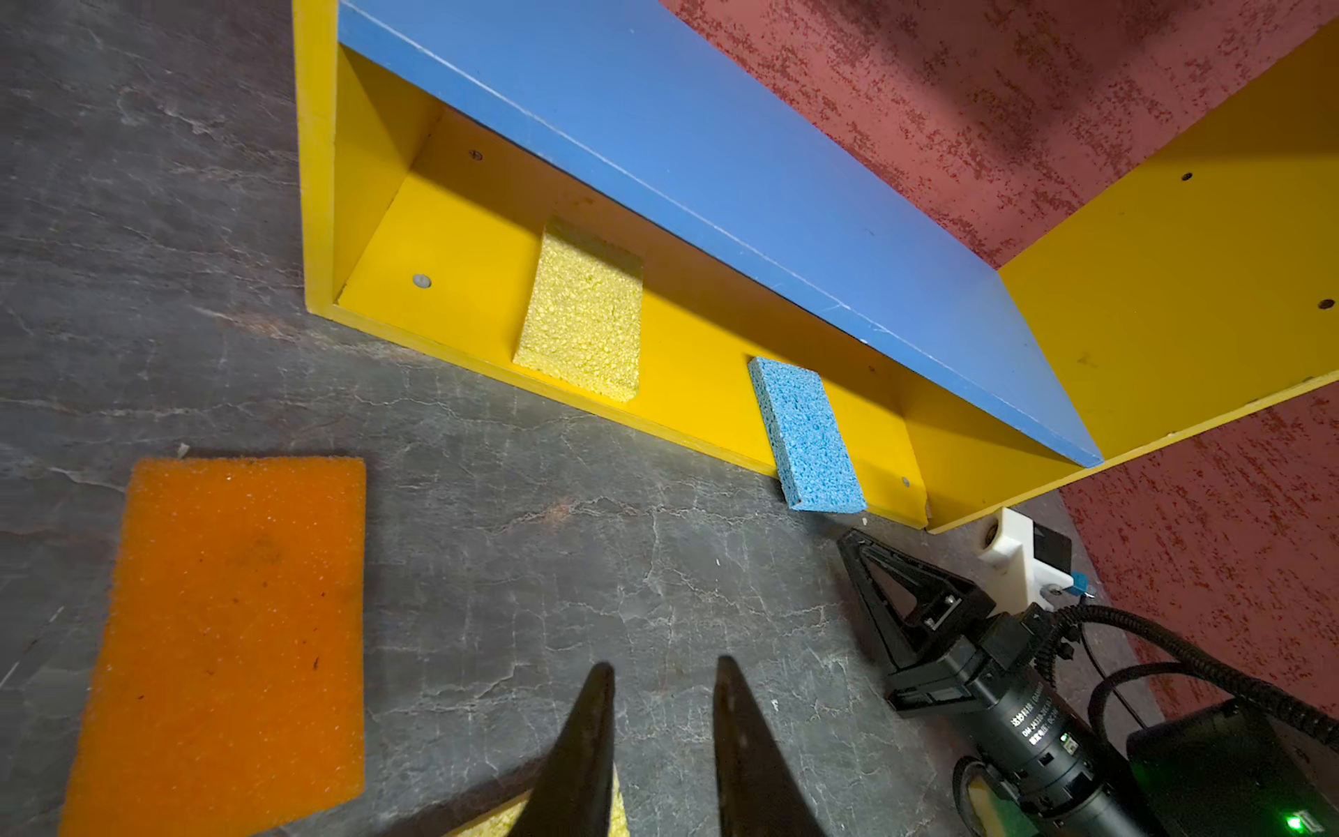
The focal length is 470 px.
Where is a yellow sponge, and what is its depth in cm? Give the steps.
Location: (583, 318)
Edge pixels: (531, 297), (640, 323)
Size in the image = sqrt((640 - 531)**2 + (323 - 297)**2) = 112 px
Physical size ~ 7.4 cm
Distance from the camera = focal length * physical size / size in the image = 470 * 7.4 / 112 = 31.1 cm
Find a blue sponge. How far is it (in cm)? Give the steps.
Location: (816, 469)
Edge pixels: (775, 361), (830, 511)
Size in the image = sqrt((830 - 775)**2 + (511 - 361)**2) = 160 px
Physical size ~ 12.2 cm
Distance from the camera = focal length * physical size / size in the image = 470 * 12.2 / 160 = 35.8 cm
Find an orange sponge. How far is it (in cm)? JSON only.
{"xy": [220, 739], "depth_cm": 14.3}
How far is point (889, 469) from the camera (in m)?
0.438
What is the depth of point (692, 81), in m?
0.265
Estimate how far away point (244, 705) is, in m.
0.149
